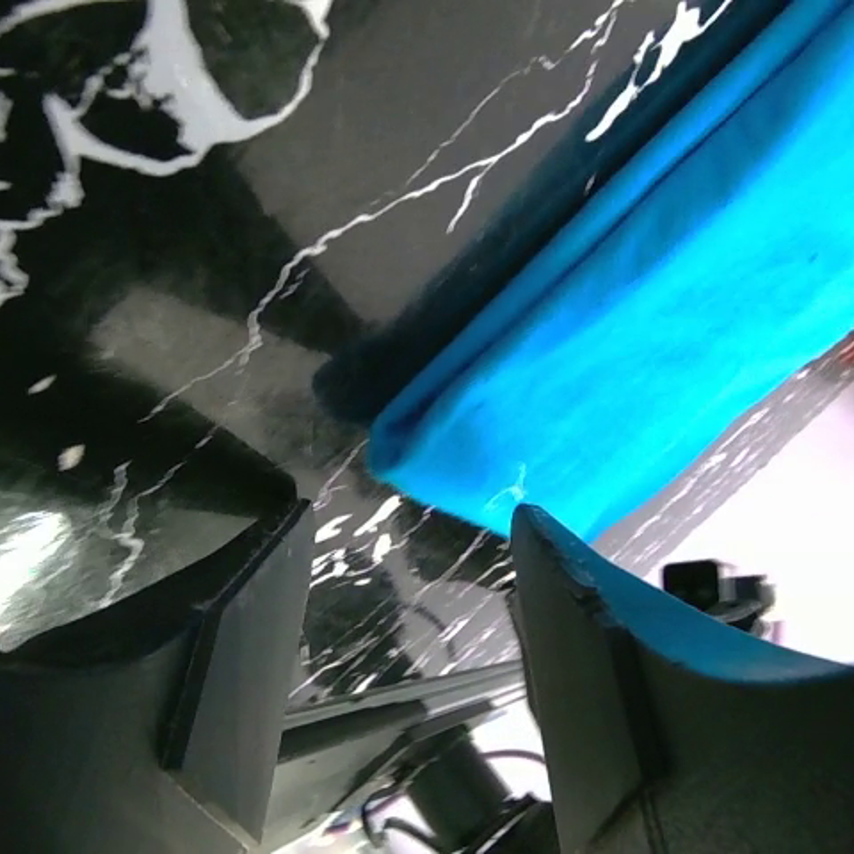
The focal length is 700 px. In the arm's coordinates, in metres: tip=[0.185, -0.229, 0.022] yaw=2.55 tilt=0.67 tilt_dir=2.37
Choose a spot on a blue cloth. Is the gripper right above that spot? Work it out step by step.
Blue cloth: pixel (787, 209)
Spot straight below the gripper: (360, 468)
Gap right in the picture ≈ 0.113 m
Gap up in the picture ≈ 0.031 m
Picture right, in the arm's axes = (cos(yaw), sin(yaw)) = (cos(2.55), sin(2.55)) = (-0.830, 0.558)
Picture up, in the arm's axes = (-sin(yaw), cos(yaw)) = (-0.558, -0.830)
Move = gap right × picture right + gap up × picture up = 0.113 × (-0.830, 0.558) + 0.031 × (-0.558, -0.830) = (-0.111, 0.037) m
Goal = tip + move = (0.185, -0.229) + (-0.111, 0.037) = (0.074, -0.192) m
Length of the move = √((-0.111)² + 0.037²) = 0.117 m
Lined up (within 0.02 m)? 0.117 ≥ 0.02, so no
